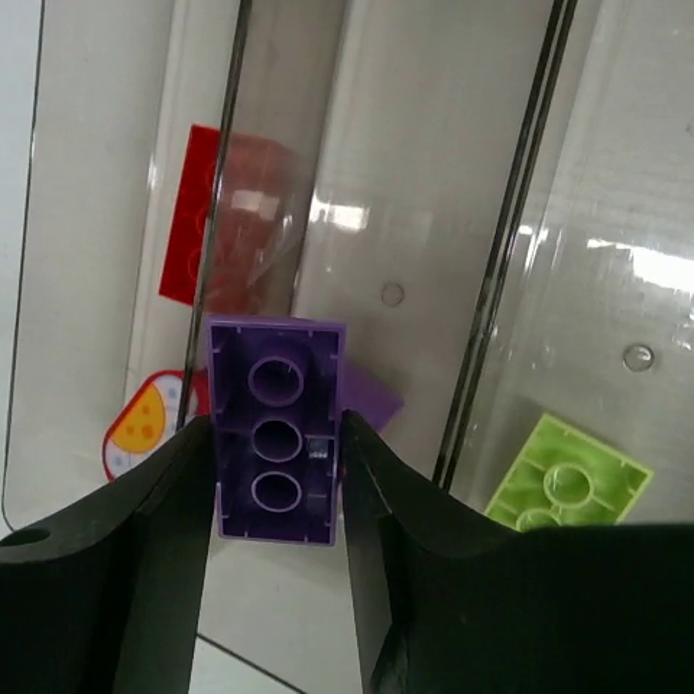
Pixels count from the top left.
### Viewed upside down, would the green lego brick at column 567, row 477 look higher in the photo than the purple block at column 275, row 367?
yes

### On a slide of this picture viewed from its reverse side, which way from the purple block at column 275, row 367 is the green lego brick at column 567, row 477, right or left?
left

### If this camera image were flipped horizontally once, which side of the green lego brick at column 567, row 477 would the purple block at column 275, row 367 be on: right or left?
right

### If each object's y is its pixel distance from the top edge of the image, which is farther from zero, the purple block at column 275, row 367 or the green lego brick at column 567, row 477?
the green lego brick

